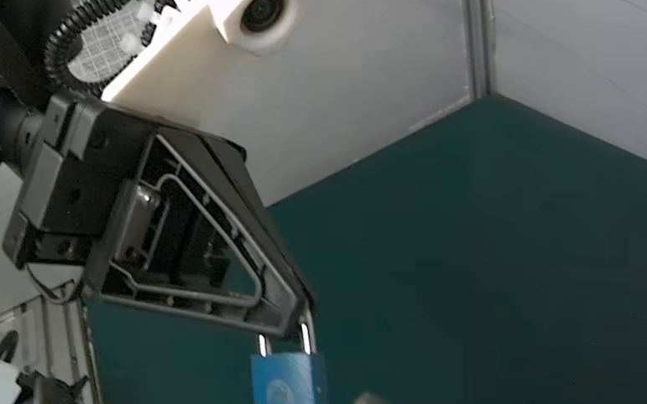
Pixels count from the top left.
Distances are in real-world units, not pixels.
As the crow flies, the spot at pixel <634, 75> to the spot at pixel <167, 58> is 72.5 cm.
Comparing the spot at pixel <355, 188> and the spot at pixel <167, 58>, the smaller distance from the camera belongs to the spot at pixel <167, 58>.
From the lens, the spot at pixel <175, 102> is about 22.0 cm away.
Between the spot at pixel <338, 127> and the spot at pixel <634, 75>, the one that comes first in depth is the spot at pixel <634, 75>.
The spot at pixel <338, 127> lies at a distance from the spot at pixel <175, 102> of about 70.1 cm.
